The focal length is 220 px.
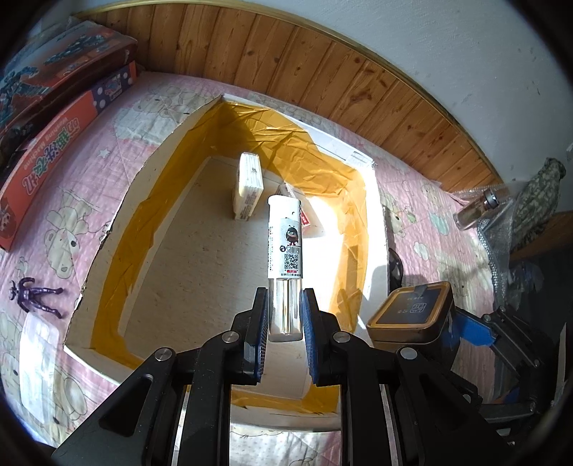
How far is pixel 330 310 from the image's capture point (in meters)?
0.25

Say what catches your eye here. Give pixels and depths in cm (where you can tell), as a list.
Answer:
- small white carton (247, 186): 23.5 cm
- open yellow-lined box (107, 251): 12.0 cm
- clear packet (37, 358)
- white lighter (286, 233): 11.9 cm
- red pack (305, 218)
- glass bottle (476, 212)

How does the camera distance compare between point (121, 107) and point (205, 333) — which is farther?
point (121, 107)

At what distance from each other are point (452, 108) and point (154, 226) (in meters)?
0.73

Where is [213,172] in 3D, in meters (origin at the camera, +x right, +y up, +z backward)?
(-0.104, 0.099, -0.311)

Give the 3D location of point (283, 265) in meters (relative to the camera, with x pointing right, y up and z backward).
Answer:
(0.000, -0.014, -0.114)

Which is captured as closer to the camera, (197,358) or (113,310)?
(197,358)

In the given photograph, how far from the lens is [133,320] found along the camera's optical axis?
0.18m

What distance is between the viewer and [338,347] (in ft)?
0.24

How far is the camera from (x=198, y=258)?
0.25 meters

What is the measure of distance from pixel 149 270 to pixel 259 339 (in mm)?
200

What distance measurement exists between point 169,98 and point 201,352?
1.611 ft

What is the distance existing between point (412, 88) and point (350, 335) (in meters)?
0.60

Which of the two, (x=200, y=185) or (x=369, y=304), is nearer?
(x=369, y=304)

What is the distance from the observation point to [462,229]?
0.58 meters

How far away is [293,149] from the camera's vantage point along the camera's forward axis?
28.8cm

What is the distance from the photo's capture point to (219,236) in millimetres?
273

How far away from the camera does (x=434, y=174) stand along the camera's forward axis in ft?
2.04
